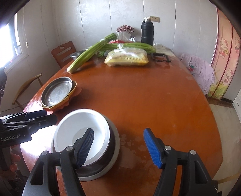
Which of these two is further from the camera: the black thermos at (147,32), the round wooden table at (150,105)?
black thermos
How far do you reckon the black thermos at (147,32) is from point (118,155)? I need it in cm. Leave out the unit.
77.4
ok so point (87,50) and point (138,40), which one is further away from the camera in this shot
point (138,40)
